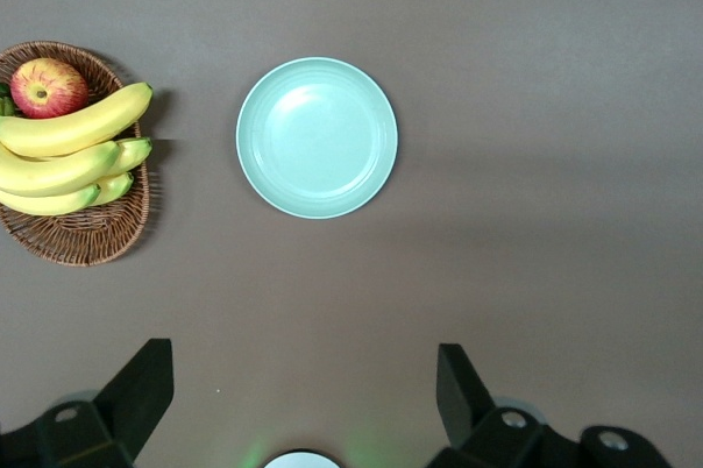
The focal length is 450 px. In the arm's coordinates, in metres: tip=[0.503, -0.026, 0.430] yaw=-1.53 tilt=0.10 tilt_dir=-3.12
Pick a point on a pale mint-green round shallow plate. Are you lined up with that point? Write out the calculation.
Pale mint-green round shallow plate: pixel (316, 122)
Going straight down, the gripper lands at: (326, 185)
Error right in the picture ≈ -0.012 m
Error up in the picture ≈ 0.081 m
Picture right, in the arm's axes = (cos(yaw), sin(yaw)) = (cos(-1.53), sin(-1.53)) = (0.041, -0.999)
Picture up, in the arm's axes = (-sin(yaw), cos(yaw)) = (0.999, 0.041)
Move = error right × picture right + error up × picture up = -0.012 × (0.041, -0.999) + 0.081 × (0.999, 0.041) = (0.080, 0.015) m
New position = tip + move = (0.503, -0.026) + (0.080, 0.015) = (0.583, -0.011) m
Distance to move = √(0.080² + 0.015²) = 0.081 m
Lined up (within 0.02 m)? 0.081 ≥ 0.02, so no
